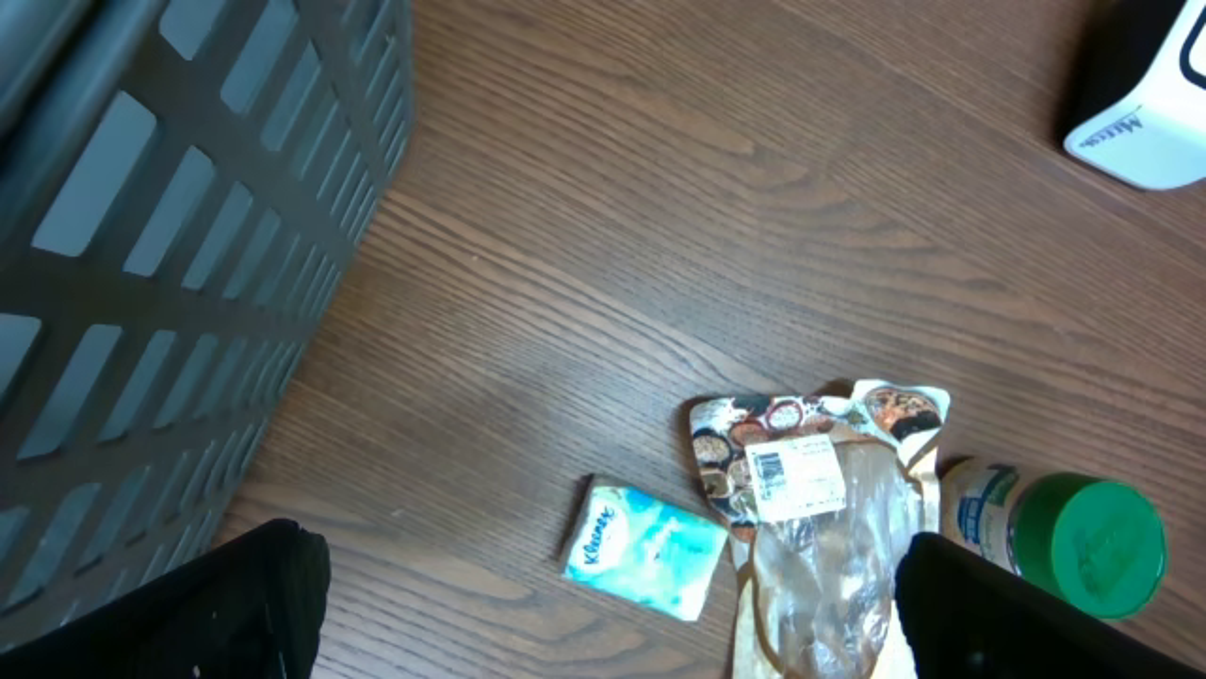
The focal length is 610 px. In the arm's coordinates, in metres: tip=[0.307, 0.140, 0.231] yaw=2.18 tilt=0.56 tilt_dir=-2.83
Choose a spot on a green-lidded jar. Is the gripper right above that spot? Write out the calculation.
Green-lidded jar: pixel (1065, 527)
Spot straight below the gripper: (523, 439)
Gap right in the picture ≈ 0.252 m
Gap up in the picture ≈ -0.037 m
Picture right, in the arm's axes = (cos(yaw), sin(yaw)) = (cos(2.18), sin(2.18)) = (-0.572, 0.820)
Picture up, in the arm's axes = (-sin(yaw), cos(yaw)) = (-0.820, -0.572)
Move = gap right · picture right + gap up · picture up = 0.252 · (-0.572, 0.820) + (-0.037) · (-0.820, -0.572) = (-0.114, 0.228) m
New position = tip + move = (0.307, 0.140) + (-0.114, 0.228) = (0.193, 0.368) m
Length of the move = √((-0.114)² + 0.228²) = 0.255 m
Lined up (within 0.02 m)? 0.255 ≥ 0.02, so no
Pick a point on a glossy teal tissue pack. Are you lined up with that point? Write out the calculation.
Glossy teal tissue pack: pixel (643, 547)
Spot straight below the gripper: (523, 439)
Gap right in the picture ≈ 0.060 m
Gap up in the picture ≈ -0.053 m
Picture right, in the arm's axes = (cos(yaw), sin(yaw)) = (cos(2.18), sin(2.18)) = (-0.572, 0.820)
Picture up, in the arm's axes = (-sin(yaw), cos(yaw)) = (-0.820, -0.572)
Move = gap right · picture right + gap up · picture up = 0.060 · (-0.572, 0.820) + (-0.053) · (-0.820, -0.572) = (0.009, 0.080) m
New position = tip + move = (0.307, 0.140) + (0.009, 0.080) = (0.316, 0.220) m
Length of the move = √(0.009² + 0.080²) = 0.081 m
Lined up (within 0.02 m)? 0.081 ≥ 0.02, so no
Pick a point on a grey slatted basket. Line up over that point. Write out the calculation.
Grey slatted basket: pixel (208, 115)
Spot straight below the gripper: (523, 439)
Gap right in the picture ≈ -0.076 m
Gap up in the picture ≈ 0.082 m
Picture right, in the arm's axes = (cos(yaw), sin(yaw)) = (cos(2.18), sin(2.18)) = (-0.572, 0.820)
Picture up, in the arm's axes = (-sin(yaw), cos(yaw)) = (-0.820, -0.572)
Move = gap right · picture right + gap up · picture up = -0.076 · (-0.572, 0.820) + 0.082 · (-0.820, -0.572) = (-0.024, -0.109) m
New position = tip + move = (0.307, 0.140) + (-0.024, -0.109) = (0.283, 0.031) m
Length of the move = √((-0.024)² + (-0.109)²) = 0.112 m
Already lined up (within 0.02 m)? 0.112 ≥ 0.02, so no
